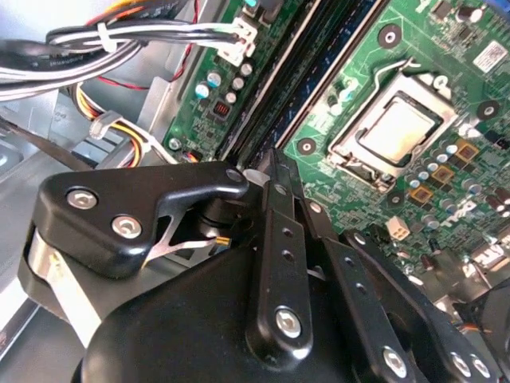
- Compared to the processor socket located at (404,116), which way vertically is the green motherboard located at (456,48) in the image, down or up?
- up
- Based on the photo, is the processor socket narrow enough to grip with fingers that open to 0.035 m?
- no
